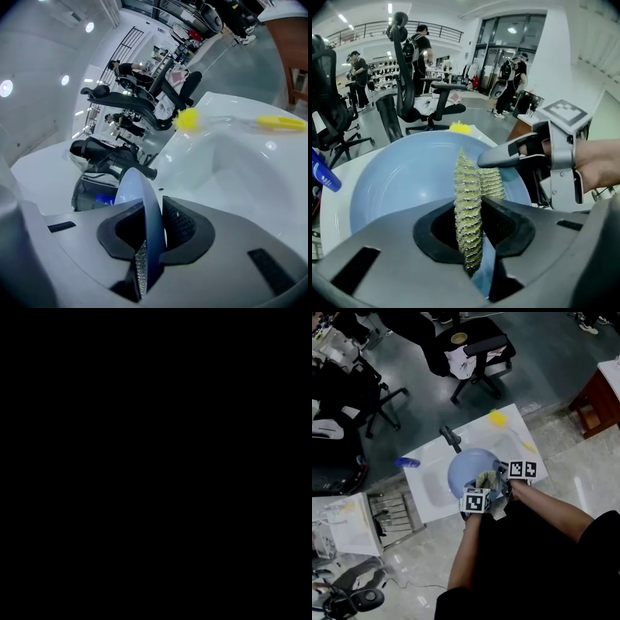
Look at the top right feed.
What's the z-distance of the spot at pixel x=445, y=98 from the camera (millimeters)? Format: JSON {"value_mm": 570}
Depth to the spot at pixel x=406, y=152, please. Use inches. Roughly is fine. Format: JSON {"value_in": 6}
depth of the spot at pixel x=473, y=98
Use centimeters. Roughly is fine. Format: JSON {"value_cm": 291}
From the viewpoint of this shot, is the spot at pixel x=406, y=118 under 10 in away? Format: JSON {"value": false}
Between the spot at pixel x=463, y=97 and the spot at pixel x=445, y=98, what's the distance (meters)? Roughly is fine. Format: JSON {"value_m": 2.68}
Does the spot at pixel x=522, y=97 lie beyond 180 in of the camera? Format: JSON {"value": false}
